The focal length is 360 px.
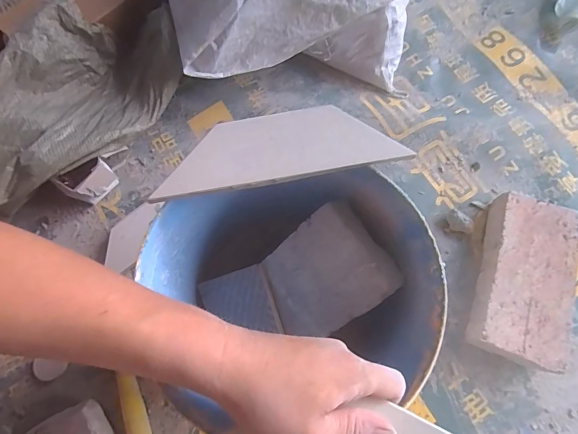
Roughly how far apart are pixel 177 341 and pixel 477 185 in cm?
51.3

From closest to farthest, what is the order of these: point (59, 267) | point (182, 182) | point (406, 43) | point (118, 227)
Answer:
point (59, 267) < point (182, 182) < point (118, 227) < point (406, 43)

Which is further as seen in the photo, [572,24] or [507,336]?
[572,24]

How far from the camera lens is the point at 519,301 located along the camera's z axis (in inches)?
18.36

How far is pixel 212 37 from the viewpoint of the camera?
48.7 centimetres

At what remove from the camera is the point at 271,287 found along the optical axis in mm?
381

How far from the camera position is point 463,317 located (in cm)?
50.6

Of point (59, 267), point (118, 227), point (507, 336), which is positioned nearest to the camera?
point (59, 267)

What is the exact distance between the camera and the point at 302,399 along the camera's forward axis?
0.693 feet

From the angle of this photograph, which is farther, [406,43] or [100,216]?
[406,43]

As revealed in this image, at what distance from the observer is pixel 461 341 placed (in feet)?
1.631

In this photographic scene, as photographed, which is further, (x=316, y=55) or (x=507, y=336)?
(x=316, y=55)

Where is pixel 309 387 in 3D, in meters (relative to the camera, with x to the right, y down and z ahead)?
(0.012, 0.101, 0.215)

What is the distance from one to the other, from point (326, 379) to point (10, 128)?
526mm

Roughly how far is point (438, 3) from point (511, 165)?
325 mm

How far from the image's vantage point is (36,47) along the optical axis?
0.484 metres

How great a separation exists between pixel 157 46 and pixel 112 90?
10.5 centimetres

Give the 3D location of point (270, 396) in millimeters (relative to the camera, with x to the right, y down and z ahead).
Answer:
(-11, 105, 212)

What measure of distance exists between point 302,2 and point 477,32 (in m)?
0.344

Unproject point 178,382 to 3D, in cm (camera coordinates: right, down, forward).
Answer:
(-6.7, 10.1, 21.8)

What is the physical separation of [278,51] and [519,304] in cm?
47.5

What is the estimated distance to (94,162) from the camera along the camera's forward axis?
19.61 inches

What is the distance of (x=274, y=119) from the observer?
1.011 feet
